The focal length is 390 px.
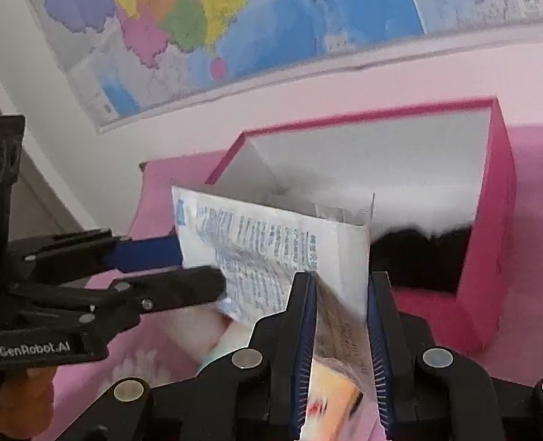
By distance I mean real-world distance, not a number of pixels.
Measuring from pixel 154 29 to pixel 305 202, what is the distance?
32.0 centimetres

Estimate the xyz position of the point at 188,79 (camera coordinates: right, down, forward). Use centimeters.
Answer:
(-12.2, -19.4, 51.7)

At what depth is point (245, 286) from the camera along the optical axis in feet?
0.56

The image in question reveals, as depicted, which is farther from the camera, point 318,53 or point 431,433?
point 318,53

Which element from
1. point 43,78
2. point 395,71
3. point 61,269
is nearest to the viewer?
point 61,269

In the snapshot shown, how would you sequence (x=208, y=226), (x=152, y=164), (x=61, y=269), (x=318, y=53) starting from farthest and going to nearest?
(x=152, y=164) → (x=318, y=53) → (x=61, y=269) → (x=208, y=226)

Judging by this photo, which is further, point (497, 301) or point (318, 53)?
point (318, 53)

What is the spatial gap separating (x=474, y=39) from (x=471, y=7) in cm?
2.9

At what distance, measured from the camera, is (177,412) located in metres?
0.07

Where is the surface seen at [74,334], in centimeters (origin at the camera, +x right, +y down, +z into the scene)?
(-7.8, 4.5, 13.4)

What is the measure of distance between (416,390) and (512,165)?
0.29m

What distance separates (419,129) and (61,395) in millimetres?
528

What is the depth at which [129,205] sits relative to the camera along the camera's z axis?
1077 mm

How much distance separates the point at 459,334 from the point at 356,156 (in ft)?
0.73

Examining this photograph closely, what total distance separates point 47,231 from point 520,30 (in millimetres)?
1593

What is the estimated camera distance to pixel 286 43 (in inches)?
15.00

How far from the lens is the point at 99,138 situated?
87.3 cm

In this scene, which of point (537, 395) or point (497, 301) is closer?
point (537, 395)

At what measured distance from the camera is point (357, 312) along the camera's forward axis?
0.12 m

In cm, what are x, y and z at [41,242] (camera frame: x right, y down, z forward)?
(-14.7, 1.7, 21.6)

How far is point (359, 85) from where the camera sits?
0.37 meters

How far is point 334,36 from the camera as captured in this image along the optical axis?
0.34m

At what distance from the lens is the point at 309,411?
21.1 cm
